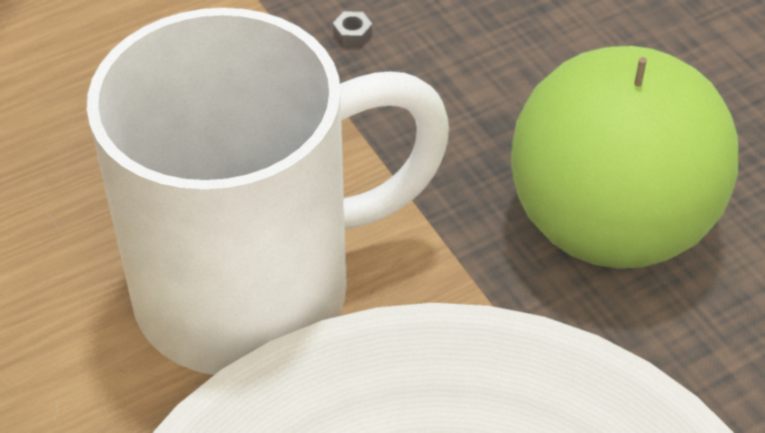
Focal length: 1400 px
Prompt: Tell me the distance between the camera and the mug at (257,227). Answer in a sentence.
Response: From the look of it, the mug at (257,227) is 38.6 cm from the camera.

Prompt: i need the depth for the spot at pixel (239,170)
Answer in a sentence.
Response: The spot at pixel (239,170) has a depth from the camera of 46.6 cm.

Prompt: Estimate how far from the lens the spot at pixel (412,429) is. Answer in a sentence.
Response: The spot at pixel (412,429) lies at roughly 42.0 cm from the camera.

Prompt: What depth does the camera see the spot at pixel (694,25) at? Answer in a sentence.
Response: The spot at pixel (694,25) has a depth from the camera of 54.2 cm.

